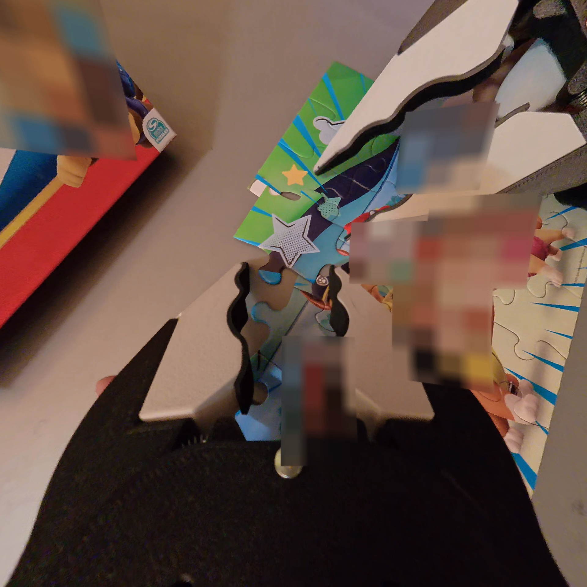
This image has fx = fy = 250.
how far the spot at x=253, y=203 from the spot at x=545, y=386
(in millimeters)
About 218 millimeters, straight-line.
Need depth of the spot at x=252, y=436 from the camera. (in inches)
5.3 inches or so.
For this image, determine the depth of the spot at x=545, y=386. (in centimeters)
That's 15.3 centimeters.
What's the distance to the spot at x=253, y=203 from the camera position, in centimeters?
Its depth is about 16.3 centimeters.
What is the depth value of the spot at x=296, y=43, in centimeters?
19.3 centimeters.
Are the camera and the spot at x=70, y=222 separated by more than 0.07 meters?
yes
